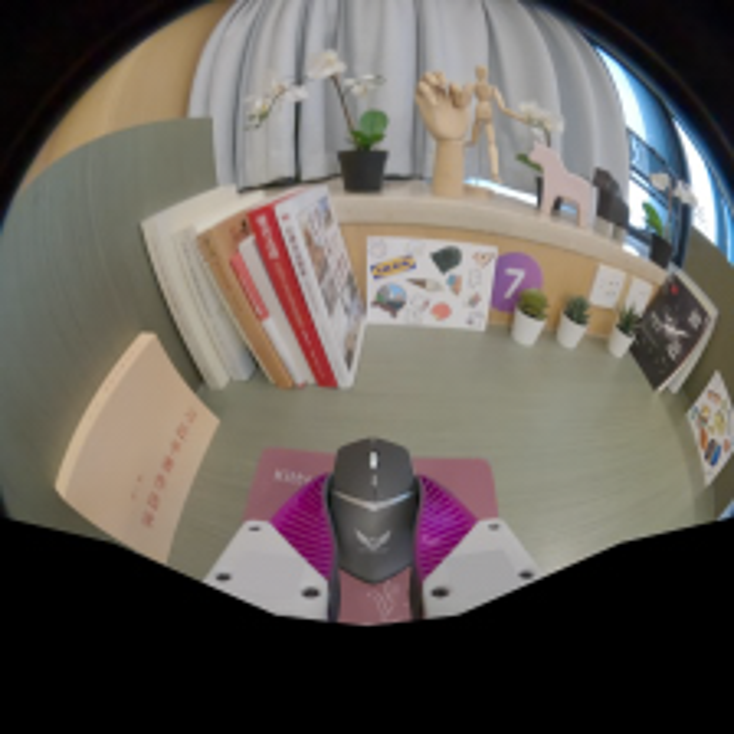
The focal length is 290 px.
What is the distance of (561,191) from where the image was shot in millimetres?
370

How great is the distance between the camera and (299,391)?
15.17 inches

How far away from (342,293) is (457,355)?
0.653 feet

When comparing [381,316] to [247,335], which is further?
[381,316]

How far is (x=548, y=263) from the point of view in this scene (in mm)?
403

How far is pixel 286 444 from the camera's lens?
12.71 inches

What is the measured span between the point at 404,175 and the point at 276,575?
0.786 metres

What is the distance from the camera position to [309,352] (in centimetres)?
34.9

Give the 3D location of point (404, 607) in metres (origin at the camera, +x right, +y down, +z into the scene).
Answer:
(0.033, 0.214, 0.182)

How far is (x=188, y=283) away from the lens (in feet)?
0.963

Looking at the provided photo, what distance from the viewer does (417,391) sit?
0.381 metres

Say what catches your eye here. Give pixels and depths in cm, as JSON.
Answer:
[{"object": "mouse", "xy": [368, 506], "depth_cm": 11.2}]

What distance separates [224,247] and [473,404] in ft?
1.174

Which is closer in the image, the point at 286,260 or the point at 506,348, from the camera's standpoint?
the point at 286,260

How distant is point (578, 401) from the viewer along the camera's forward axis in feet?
1.155

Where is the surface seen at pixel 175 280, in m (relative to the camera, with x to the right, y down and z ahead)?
(-0.232, -0.104, 0.277)

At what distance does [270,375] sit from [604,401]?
20.72 inches

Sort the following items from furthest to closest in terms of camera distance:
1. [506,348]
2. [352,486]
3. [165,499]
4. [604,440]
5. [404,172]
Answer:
[404,172], [506,348], [604,440], [165,499], [352,486]
